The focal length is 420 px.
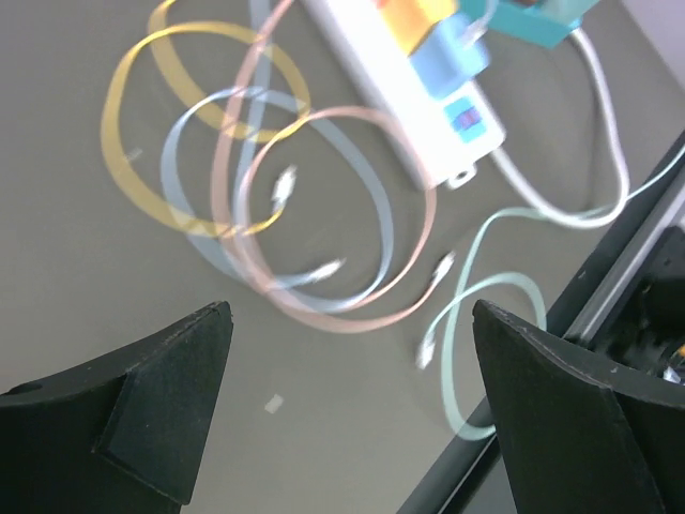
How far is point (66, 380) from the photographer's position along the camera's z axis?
0.261ft

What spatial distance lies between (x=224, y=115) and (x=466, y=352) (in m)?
0.254

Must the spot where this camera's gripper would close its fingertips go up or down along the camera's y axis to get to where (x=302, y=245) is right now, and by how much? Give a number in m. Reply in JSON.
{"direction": "up", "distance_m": 0.028}

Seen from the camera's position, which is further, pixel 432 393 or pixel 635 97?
pixel 635 97

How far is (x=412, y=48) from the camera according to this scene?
12.04 inches

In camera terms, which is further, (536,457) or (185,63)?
(185,63)

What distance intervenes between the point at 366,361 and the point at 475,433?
10.9 cm

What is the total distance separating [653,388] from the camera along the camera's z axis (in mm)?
73

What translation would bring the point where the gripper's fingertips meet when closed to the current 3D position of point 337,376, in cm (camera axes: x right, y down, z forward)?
(-0.8, 6.4, 14.3)

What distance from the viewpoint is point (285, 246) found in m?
0.293

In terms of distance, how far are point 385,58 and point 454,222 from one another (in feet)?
0.452

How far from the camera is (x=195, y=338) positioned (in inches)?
4.63

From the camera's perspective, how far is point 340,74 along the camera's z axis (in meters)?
0.329

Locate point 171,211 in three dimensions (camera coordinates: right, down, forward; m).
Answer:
(-0.115, -0.030, 0.271)

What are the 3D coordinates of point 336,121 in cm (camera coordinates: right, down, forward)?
(-0.9, -10.5, 32.1)

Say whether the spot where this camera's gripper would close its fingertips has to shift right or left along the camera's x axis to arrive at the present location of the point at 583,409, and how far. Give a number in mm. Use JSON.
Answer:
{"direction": "right", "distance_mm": 43}

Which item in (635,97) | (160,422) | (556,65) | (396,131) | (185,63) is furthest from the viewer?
(635,97)

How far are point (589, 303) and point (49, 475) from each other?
0.419 m

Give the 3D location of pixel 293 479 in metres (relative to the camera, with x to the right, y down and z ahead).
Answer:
(-0.035, 0.145, 0.272)

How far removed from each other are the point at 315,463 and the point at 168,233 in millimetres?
179

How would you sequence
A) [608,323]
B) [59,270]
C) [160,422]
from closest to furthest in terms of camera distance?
[160,422] → [59,270] → [608,323]

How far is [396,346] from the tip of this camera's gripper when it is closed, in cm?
17.1

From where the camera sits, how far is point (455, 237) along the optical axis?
34.2 cm

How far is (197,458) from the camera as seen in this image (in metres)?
0.119

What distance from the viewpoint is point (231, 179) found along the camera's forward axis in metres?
0.288

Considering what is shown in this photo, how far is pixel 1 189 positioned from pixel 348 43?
245 mm

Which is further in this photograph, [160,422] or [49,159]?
[49,159]
